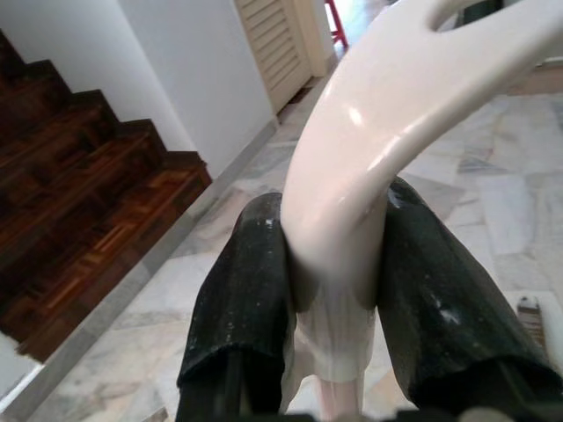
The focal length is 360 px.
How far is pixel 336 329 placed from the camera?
0.274 ft

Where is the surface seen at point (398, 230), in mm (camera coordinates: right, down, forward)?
(23, 5, 68)

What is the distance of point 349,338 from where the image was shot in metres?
0.09

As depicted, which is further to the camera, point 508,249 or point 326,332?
point 508,249

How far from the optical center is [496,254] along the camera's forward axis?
926 mm

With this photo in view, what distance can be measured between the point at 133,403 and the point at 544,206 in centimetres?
124.0

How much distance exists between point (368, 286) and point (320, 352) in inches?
1.27

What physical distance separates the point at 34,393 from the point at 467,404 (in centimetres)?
128.6

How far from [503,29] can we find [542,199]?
116.4 centimetres

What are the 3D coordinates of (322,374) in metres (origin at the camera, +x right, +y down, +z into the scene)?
(0.012, 0.050, 0.105)

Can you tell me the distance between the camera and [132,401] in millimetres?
947

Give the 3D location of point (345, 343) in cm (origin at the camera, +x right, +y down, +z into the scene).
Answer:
(1.6, 3.5, 9.0)

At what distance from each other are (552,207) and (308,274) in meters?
1.17

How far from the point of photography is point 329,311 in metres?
0.08

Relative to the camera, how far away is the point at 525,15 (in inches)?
2.71

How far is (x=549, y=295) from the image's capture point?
2.702ft

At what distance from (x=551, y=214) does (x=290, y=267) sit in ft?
3.77

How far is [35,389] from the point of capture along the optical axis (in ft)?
3.33

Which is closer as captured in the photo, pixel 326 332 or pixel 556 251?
pixel 326 332

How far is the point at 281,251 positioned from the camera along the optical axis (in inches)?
2.66
